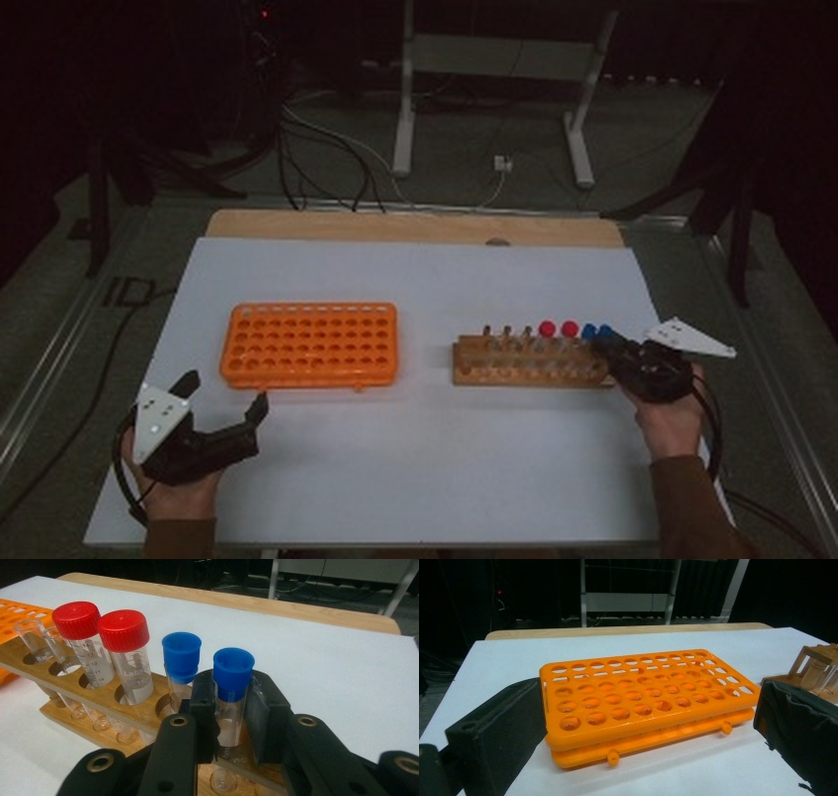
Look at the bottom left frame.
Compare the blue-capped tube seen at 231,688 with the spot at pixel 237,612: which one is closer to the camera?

the blue-capped tube seen at 231,688

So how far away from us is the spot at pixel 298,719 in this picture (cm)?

6.9 centimeters

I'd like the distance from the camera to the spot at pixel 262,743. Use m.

0.074 meters

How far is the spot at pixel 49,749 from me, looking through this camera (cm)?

19.7 centimeters

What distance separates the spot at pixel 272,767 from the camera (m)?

0.078 meters

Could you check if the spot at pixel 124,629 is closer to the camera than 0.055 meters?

nope

